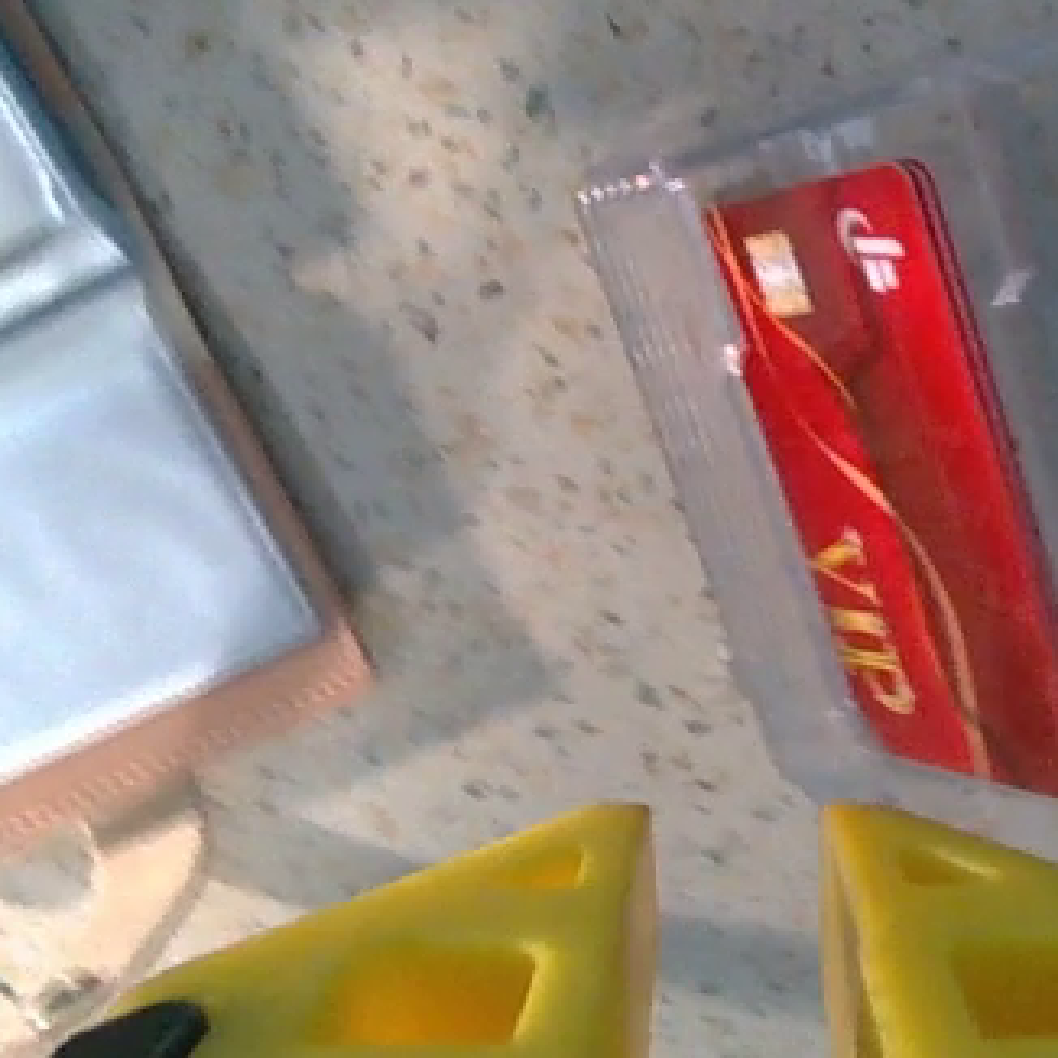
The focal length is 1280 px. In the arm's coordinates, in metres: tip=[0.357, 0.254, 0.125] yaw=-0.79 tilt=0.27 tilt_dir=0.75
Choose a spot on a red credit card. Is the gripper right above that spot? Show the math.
Red credit card: pixel (903, 478)
Where the gripper would land: (727, 483)
Error right in the image ≈ 0.023 m
Error up in the image ≈ 0.011 m
Image right, in the arm's axes = (cos(yaw), sin(yaw)) = (cos(-0.79), sin(-0.79)) = (0.704, -0.710)
Image up, in the arm's axes = (-sin(yaw), cos(yaw)) = (0.710, 0.704)
Move = error right × image right + error up × image up = 0.023 × (0.704, -0.710) + 0.011 × (0.710, 0.704) = (0.024, -0.009) m
Goal = tip + move = (0.357, 0.254) + (0.024, -0.009) = (0.381, 0.245) m
Length of the move = √(0.024² + (-0.009)²) = 0.026 m
Lined up (within 0.02 m)? 0.026 ≥ 0.02, so no
